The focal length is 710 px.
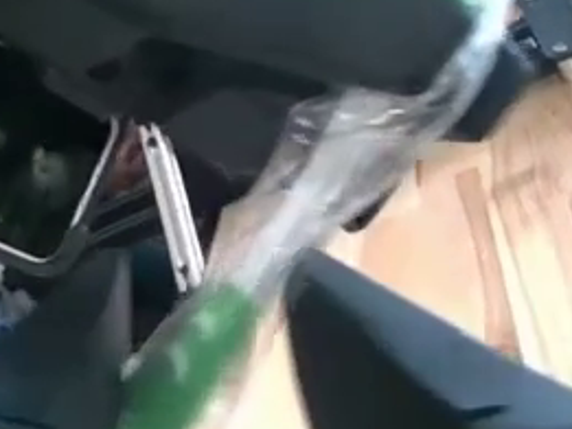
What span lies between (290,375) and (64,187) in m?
0.307

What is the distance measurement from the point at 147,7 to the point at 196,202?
1.768ft

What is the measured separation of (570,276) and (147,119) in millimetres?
328

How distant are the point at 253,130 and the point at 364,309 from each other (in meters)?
0.064

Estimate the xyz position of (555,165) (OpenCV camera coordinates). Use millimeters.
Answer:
(165, -33, 486)

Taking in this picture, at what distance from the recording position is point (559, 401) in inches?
2.72

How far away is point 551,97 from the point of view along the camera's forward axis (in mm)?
544

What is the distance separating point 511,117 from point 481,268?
152 millimetres

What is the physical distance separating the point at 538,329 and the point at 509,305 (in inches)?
0.94

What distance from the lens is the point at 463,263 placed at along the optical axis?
0.456 m

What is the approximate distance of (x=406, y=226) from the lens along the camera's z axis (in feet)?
1.674

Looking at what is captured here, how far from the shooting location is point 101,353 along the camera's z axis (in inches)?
3.01

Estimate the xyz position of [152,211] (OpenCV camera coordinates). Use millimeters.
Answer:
(-133, -3, 691)

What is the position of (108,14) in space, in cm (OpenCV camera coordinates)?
(-2.8, -3.2, 10.8)

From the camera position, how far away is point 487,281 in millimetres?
436

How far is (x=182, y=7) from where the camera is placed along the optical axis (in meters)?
0.100

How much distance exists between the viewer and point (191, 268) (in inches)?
23.44

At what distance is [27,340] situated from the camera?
0.071m
